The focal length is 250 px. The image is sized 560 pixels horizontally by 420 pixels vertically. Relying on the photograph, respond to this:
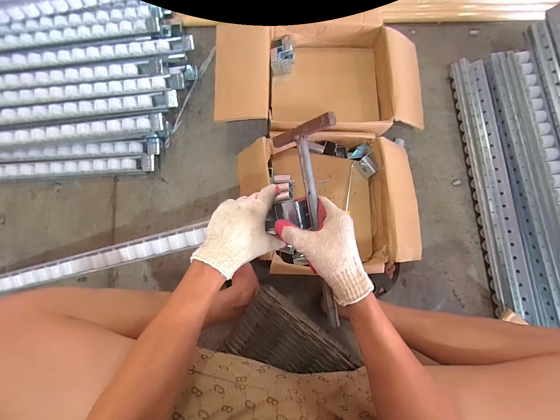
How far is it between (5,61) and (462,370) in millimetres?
1231

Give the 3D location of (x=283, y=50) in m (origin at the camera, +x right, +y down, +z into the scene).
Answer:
(0.009, -0.448, 0.709)

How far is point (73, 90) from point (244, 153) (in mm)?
473

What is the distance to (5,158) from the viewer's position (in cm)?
66.7

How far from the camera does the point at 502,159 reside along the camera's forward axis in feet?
2.441

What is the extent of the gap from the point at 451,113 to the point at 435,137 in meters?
0.110

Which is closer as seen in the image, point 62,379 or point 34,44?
point 62,379

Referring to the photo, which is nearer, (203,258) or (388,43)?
(203,258)

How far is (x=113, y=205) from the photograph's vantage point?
684 millimetres

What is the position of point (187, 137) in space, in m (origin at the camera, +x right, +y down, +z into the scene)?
(-0.273, -0.214, 0.740)

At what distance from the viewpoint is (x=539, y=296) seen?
658 mm

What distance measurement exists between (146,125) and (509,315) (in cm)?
95.6

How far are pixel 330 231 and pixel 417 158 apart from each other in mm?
590

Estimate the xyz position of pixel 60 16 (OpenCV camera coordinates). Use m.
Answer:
(-0.610, -0.537, 0.699)

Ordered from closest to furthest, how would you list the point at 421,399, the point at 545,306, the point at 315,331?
the point at 421,399 < the point at 315,331 < the point at 545,306

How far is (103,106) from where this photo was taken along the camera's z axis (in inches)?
25.68

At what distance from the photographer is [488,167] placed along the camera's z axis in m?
0.733

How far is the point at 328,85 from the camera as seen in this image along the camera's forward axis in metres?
0.745

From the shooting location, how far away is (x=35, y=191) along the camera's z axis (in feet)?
2.216

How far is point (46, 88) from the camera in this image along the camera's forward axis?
65.8 cm

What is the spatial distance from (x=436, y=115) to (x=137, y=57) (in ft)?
2.981

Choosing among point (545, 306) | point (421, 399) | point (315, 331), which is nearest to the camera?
point (421, 399)
